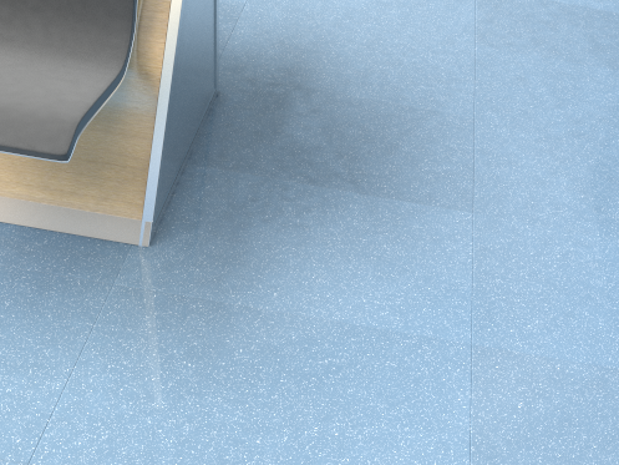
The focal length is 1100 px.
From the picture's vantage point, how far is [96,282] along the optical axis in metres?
2.29

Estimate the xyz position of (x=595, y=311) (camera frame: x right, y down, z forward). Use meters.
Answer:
(0.63, 0.17, 2.40)

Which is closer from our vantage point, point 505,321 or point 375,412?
point 375,412

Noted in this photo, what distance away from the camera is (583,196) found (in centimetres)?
279

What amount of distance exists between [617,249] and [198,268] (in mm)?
999

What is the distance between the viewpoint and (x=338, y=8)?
11.7 feet

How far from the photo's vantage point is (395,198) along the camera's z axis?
2.67 metres

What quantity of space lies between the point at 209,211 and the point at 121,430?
0.70 metres

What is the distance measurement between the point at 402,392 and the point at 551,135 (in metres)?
1.19

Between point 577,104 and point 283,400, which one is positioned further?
point 577,104

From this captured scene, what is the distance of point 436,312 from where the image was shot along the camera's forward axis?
2.33m

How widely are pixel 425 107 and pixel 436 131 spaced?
0.42 feet

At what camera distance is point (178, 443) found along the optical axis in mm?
1958

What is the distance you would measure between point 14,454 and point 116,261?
0.55m

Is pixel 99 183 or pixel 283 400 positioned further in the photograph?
pixel 99 183

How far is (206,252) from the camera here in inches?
94.9

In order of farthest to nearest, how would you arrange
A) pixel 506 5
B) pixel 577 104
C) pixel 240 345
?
pixel 506 5 → pixel 577 104 → pixel 240 345

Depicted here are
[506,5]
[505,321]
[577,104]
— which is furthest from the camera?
[506,5]

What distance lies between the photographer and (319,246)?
2.48 meters

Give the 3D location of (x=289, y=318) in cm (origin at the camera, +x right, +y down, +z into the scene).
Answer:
(-4, 17, 226)

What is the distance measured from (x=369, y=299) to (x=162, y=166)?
0.53 m

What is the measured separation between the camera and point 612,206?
9.06ft

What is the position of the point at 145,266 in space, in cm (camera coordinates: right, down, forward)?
(-34, 7, 235)
